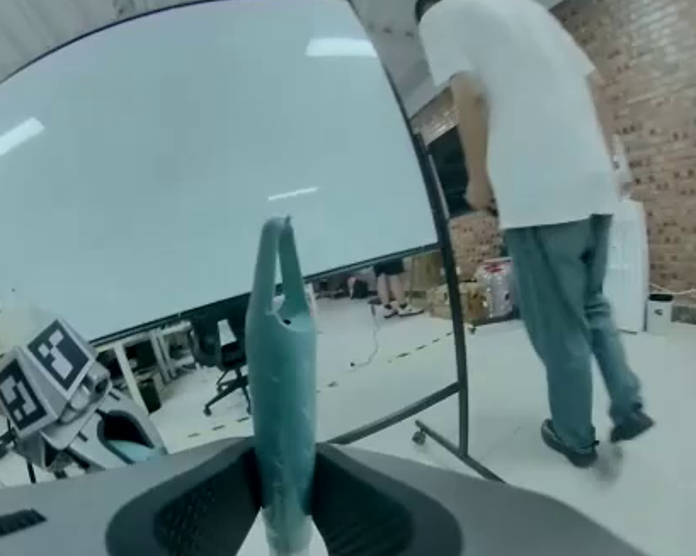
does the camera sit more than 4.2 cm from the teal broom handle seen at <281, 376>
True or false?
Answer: True
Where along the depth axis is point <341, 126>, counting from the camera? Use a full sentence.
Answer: Relative to the camera, point <341, 126> sits at a depth of 61.5 cm.
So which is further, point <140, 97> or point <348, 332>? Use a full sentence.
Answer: In this photo, of point <140, 97> and point <348, 332>, the more distant one is point <348, 332>.
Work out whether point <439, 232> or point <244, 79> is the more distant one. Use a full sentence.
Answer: Depth comparison of point <439, 232> and point <244, 79>: the farther is point <439, 232>.
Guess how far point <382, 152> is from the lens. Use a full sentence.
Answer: The picture puts point <382, 152> at a depth of 65.8 cm.
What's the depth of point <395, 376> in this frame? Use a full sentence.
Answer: The camera is separated from point <395, 376> by 168.7 cm.
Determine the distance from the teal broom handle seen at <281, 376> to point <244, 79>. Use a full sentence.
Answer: The segment joining the teal broom handle seen at <281, 376> and point <244, 79> has a length of 71.2 cm.
